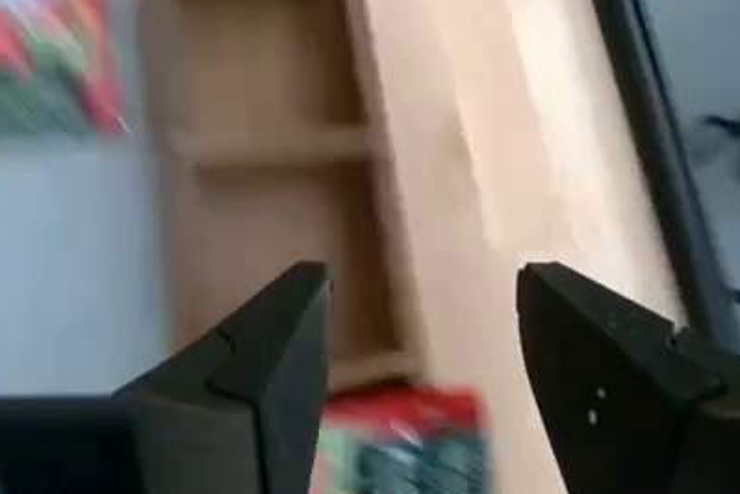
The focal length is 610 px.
Relative to the gripper, the tray at [264, 153] is on the left.
Moving straight along its axis, the tool tip reaches the level of the tray at [264, 153] after 91 mm.
